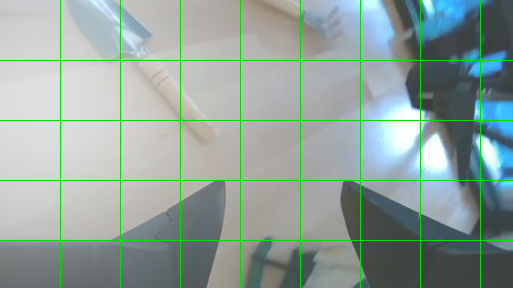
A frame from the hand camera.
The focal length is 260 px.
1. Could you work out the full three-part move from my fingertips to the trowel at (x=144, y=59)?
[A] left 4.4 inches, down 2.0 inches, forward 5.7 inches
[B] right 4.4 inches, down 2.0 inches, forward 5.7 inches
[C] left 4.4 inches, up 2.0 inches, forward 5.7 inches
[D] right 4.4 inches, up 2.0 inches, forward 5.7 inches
C
